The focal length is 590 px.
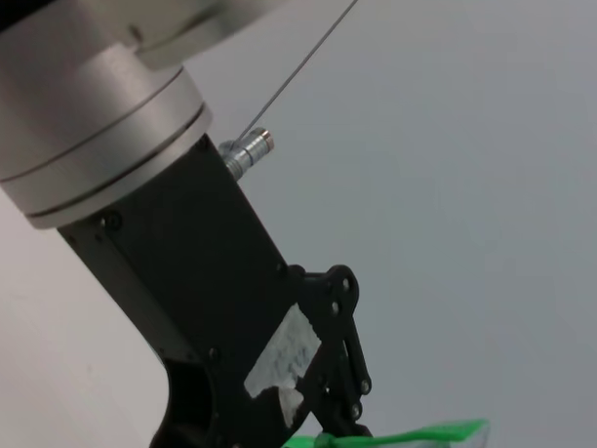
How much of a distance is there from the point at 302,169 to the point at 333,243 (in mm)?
74

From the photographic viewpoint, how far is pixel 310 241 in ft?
1.663

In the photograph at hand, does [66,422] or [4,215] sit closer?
[66,422]

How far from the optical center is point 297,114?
1.759 ft

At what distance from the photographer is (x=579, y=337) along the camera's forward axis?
40.3cm

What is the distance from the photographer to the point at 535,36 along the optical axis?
45.4cm

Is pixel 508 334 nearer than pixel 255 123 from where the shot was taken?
Yes

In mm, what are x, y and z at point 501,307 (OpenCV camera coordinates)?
(148, 61, 429)

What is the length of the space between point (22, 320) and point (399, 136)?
328 millimetres

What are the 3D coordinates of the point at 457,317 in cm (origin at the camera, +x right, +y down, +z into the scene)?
(11.9, 7.0, 44.2)

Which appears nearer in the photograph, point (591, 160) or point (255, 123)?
point (591, 160)

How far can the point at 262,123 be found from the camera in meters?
0.550

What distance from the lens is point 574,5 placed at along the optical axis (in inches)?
17.53

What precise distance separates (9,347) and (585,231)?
1.346ft

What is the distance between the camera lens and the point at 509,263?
433 mm

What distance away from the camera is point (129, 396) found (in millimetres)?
475

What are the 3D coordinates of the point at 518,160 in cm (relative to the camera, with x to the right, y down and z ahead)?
(16.4, -4.7, 44.3)

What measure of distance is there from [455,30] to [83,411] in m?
0.407

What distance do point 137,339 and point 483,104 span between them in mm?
366

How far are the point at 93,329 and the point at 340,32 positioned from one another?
0.339 m

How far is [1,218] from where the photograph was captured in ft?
1.786
